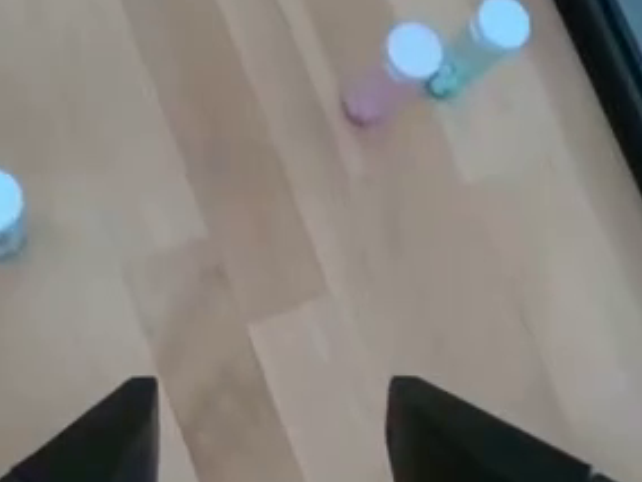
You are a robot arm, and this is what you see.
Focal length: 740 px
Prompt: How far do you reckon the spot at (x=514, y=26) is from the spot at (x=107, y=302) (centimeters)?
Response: Approximately 23.0 centimeters.

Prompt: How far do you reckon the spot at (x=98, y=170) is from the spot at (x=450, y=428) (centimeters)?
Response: Approximately 29.1 centimeters.

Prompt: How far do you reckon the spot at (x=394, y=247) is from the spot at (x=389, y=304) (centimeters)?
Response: Approximately 3.0 centimeters.

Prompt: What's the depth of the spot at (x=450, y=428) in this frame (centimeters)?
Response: Approximately 8.9 centimeters.

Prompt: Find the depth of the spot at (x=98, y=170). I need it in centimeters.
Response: Approximately 34.6 centimeters.

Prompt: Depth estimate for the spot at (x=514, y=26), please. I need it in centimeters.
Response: Approximately 36.8 centimeters.

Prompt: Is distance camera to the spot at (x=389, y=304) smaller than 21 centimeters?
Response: No.

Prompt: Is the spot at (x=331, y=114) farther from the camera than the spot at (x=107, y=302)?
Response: Yes.

